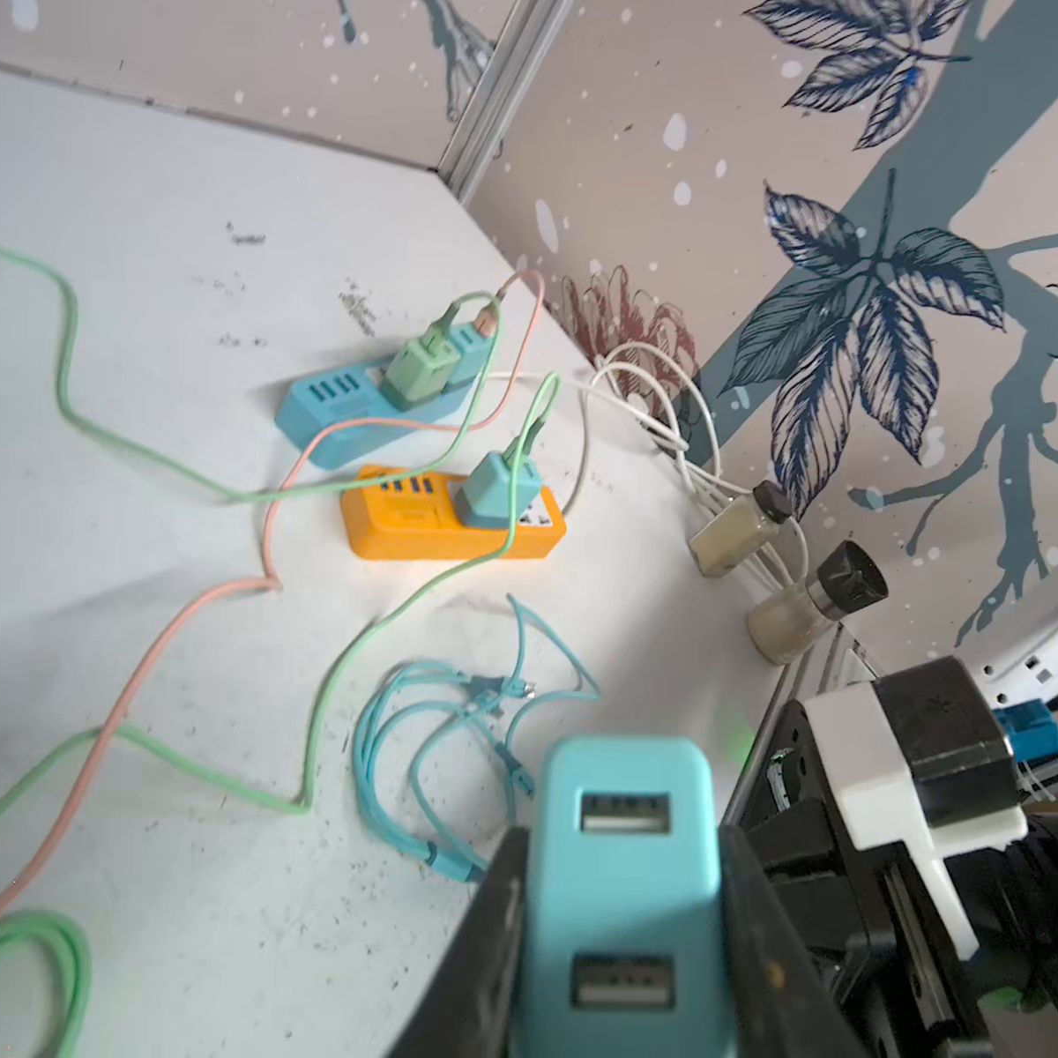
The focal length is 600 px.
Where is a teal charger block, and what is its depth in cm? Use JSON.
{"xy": [624, 949], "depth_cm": 7.2}
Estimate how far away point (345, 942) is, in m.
0.258
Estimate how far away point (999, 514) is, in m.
0.645
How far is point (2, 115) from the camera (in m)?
0.390
